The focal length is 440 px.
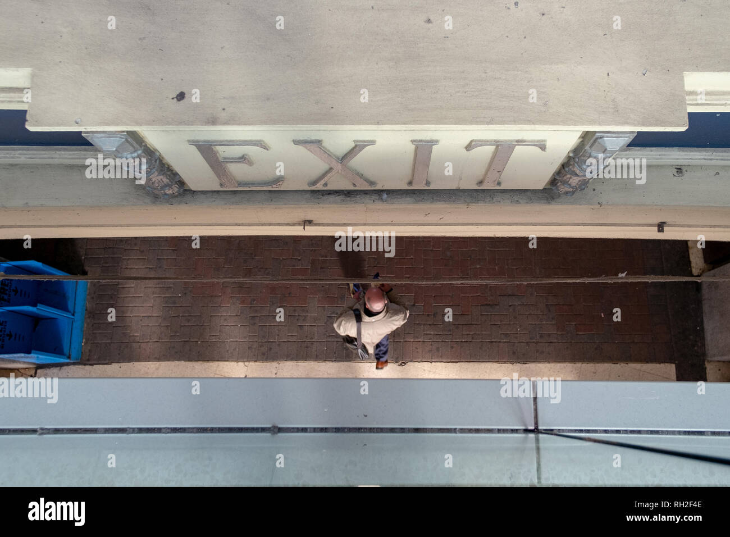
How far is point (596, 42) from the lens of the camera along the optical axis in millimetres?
2389

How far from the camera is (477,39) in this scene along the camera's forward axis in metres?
2.40

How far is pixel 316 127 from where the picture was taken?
2.39 m

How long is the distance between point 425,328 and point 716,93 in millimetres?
3498

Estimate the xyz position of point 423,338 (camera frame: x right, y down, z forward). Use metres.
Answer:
(0.69, 0.84, 5.25)

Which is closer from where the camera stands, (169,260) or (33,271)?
(33,271)

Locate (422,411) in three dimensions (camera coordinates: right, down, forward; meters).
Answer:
(0.27, 0.68, 2.10)

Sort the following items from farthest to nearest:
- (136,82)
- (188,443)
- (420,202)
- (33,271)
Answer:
(33,271)
(420,202)
(136,82)
(188,443)

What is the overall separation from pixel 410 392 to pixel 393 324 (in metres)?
2.29

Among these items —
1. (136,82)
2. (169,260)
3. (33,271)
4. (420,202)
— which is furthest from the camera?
(169,260)

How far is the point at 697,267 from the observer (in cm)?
536

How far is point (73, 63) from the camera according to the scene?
2383mm

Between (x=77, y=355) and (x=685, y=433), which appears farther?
(x=77, y=355)

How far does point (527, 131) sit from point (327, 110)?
1.11m

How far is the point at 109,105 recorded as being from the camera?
237 centimetres

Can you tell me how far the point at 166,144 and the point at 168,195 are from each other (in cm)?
85

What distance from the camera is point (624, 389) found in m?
2.20

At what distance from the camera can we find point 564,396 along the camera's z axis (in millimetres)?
2178

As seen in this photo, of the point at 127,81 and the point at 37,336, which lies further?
the point at 37,336

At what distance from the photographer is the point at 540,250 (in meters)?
5.45

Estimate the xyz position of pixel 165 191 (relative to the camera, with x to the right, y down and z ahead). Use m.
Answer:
(-1.48, -0.57, 3.27)

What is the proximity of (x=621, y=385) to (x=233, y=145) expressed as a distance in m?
2.48

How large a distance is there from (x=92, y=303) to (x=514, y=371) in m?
5.12
